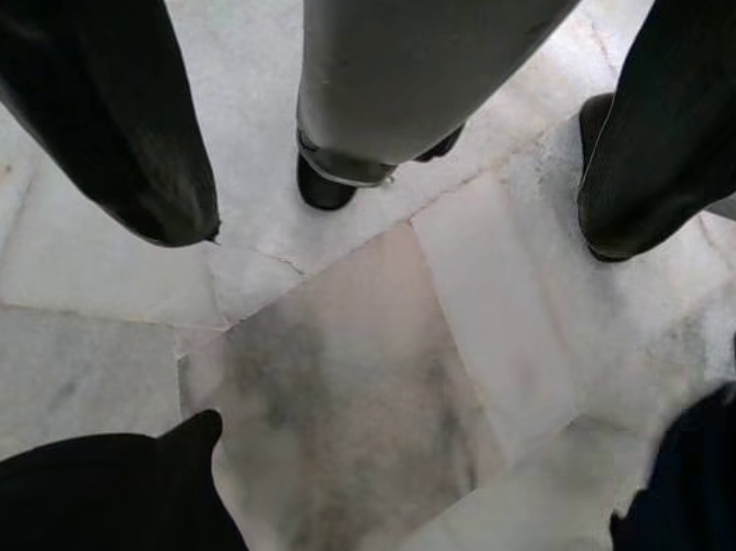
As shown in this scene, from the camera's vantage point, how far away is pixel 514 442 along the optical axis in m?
0.645

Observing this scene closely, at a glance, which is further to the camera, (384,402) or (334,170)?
(384,402)

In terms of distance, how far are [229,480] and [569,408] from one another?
0.397 m

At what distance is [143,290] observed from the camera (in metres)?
0.613

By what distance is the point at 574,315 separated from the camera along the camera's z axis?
2.133 ft

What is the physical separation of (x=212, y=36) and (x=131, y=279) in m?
0.278

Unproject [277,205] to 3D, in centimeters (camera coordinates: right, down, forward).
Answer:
(-10.1, -7.7, 62.4)

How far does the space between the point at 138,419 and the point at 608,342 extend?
541mm

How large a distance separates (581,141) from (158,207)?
65.1 cm

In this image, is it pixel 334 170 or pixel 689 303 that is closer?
pixel 334 170

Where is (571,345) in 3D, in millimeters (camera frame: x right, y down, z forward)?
(240, 82, 650)

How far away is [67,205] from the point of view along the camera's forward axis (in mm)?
608

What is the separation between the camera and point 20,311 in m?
0.603

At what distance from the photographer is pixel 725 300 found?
2.192 ft

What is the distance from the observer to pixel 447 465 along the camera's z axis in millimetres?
640

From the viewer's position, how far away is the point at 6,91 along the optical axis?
0.067m

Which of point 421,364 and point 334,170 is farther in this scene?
point 421,364

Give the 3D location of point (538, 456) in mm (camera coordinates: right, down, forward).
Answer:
(200, 214, 648)

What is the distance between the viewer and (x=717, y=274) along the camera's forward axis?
0.667 metres

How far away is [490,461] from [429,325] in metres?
0.175

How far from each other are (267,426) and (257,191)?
10.22 inches
